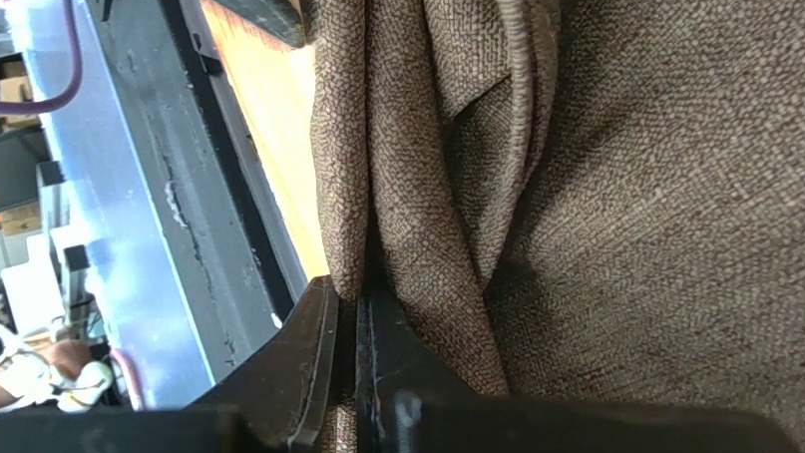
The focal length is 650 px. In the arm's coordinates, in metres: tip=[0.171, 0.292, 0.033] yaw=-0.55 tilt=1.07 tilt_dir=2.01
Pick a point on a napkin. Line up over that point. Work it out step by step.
Napkin: pixel (690, 160)
Going straight down, the gripper lands at: (429, 263)
Offset right in the image: about 0.061 m
Offset up in the image: about 0.042 m
Image right, in the arm's axes = (cos(yaw), sin(yaw)) = (cos(-0.55), sin(-0.55)) = (0.853, -0.523)
Image up, in the arm's axes = (-sin(yaw), cos(yaw)) = (0.523, 0.853)
Move = offset right * image right + offset up * image up = 0.061 * (0.853, -0.523) + 0.042 * (0.523, 0.853) = (0.074, 0.004) m
New position = tip + move = (0.171, 0.292) + (0.074, 0.004) = (0.245, 0.296) m
Distance to move = sqrt(0.074^2 + 0.004^2) = 0.074 m
Lined up already (within 0.02 m)? 0.074 >= 0.02, so no
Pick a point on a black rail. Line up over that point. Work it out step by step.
Black rail: pixel (217, 248)
Going straight down, the gripper lands at: (429, 263)
Offset right in the image: about -0.157 m
Offset up in the image: about -0.056 m, after correcting for the viewing angle (in raw pixels, the point is above the landing spot)
Image right, in the arm's axes = (cos(yaw), sin(yaw)) = (cos(-0.55), sin(-0.55)) = (0.853, -0.523)
Image up, in the arm's axes = (-sin(yaw), cos(yaw)) = (0.523, 0.853)
Move = offset right * image right + offset up * image up = -0.157 * (0.853, -0.523) + (-0.056) * (0.523, 0.853) = (-0.163, 0.034) m
New position = tip + move = (0.171, 0.292) + (-0.163, 0.034) = (0.008, 0.326) m
Distance to move = sqrt((-0.163)^2 + 0.034^2) = 0.167 m
Lined up already (within 0.02 m)? 0.167 >= 0.02, so no
